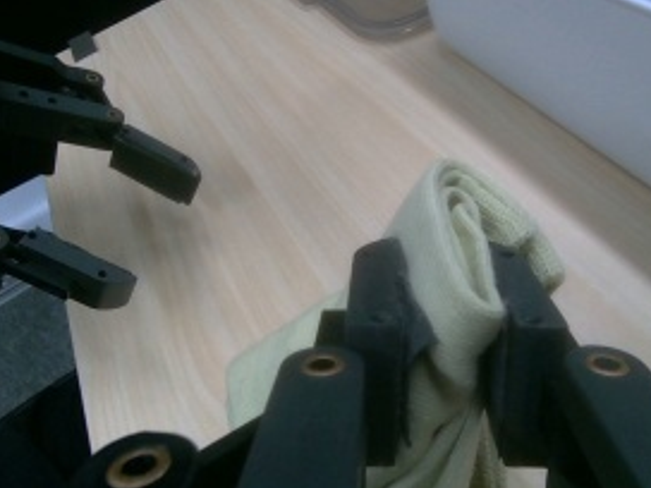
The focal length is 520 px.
[request] Need depth of pixel (118, 364) from the camera. Measure in centimetres.
[reply] 23.5
[request] Need depth of pixel (75, 120) from the camera. Measure in centimetres.
[reply] 23.6
[request] Need depth of pixel (314, 352) from the camera. Measure in centimetres.
[reply] 7.1
[request] Need depth of pixel (202, 419) from the camera. Measure in centimetres.
[reply] 20.4
[request] Need depth of pixel (503, 53) from the camera. Measure in centimetres.
[reply] 23.4
[request] Need depth of pixel (297, 94) from the camera. Measure in centimetres.
[reply] 31.8
